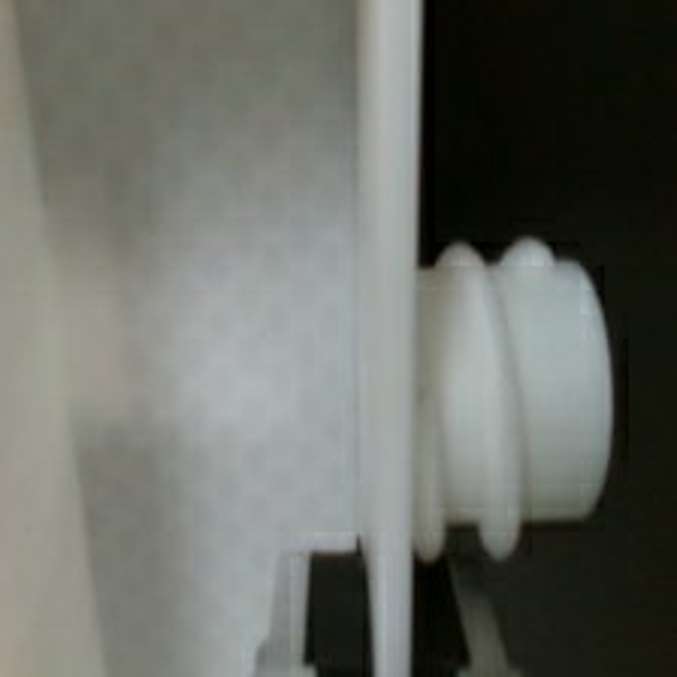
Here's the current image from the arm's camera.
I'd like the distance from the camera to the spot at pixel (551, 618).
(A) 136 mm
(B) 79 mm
(A)
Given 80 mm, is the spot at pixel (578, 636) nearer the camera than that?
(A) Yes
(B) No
(B)
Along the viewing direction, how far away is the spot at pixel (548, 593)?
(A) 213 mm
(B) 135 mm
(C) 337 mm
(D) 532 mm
(B)
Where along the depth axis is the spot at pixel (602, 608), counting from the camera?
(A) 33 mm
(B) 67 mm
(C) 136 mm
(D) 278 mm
(C)
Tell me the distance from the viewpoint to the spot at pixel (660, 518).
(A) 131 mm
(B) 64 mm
(A)
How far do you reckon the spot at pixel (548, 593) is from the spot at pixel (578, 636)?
12 mm
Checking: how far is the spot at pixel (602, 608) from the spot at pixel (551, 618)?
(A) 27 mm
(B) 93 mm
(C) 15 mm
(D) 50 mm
(C)
